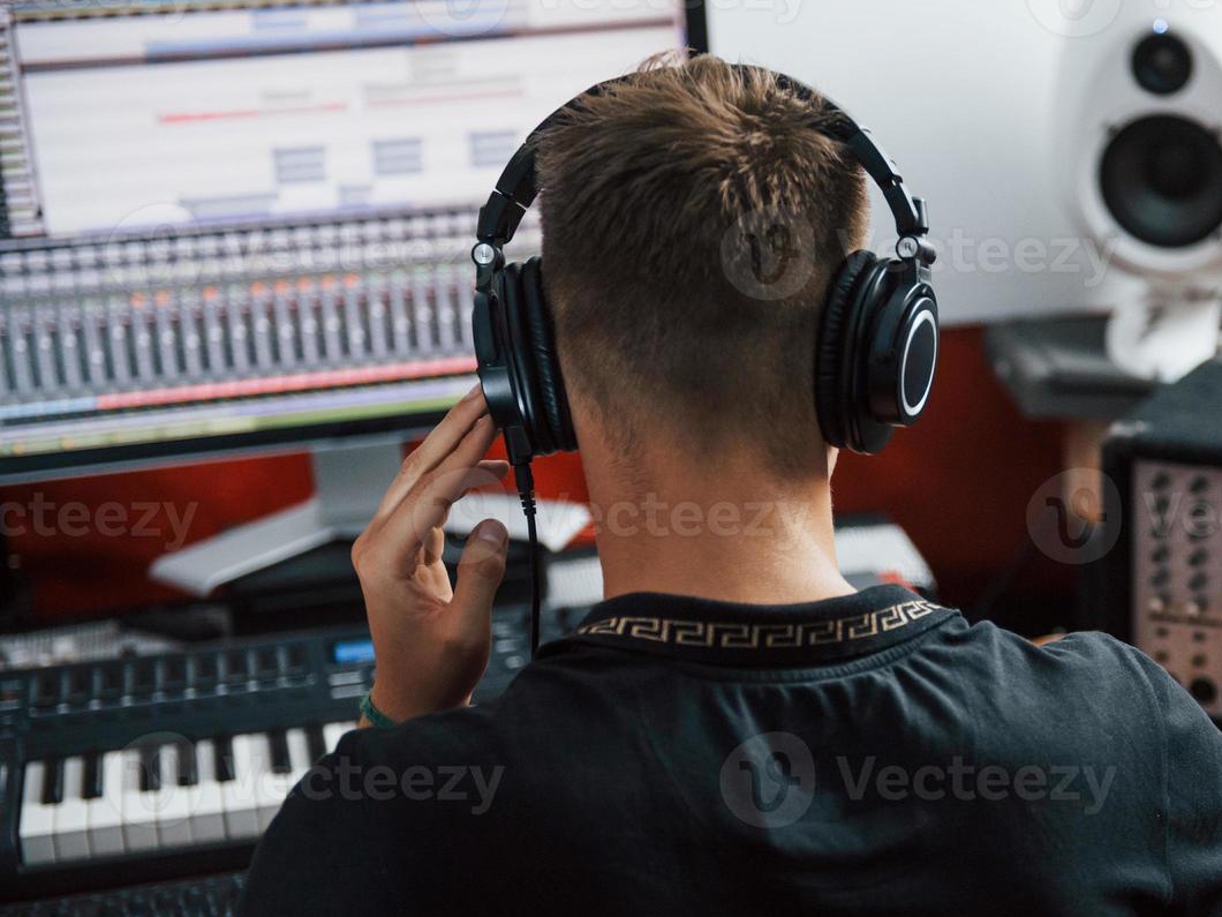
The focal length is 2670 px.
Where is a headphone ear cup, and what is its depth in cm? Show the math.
Location: (839, 350)
Edge pixels: (831, 445), (850, 254)
Size in pixels = √((850 - 831)² + (445 - 254)²) = 192 px
Real size ≈ 9.1 cm
Depth = focal length · real size / size in pixels = 2670 · 9.1 / 192 = 126.5 cm
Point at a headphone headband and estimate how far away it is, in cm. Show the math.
Location: (838, 129)
Edge pixels: (493, 188), (897, 174)
Size in pixels = √((897 - 493)² + (188 - 174)²) = 404 px
Real size ≈ 20.2 cm
Depth = focal length · real size / size in pixels = 2670 · 20.2 / 404 = 133.5 cm
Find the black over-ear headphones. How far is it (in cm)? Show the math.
Location: (849, 338)
Edge pixels: (472, 338), (932, 307)
Size in pixels = √((932 - 472)² + (338 - 307)²) = 461 px
Real size ≈ 22.4 cm
Depth = focal length · real size / size in pixels = 2670 · 22.4 / 461 = 129.7 cm
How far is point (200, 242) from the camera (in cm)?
178.9
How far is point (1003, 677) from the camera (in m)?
1.246
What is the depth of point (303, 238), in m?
1.811
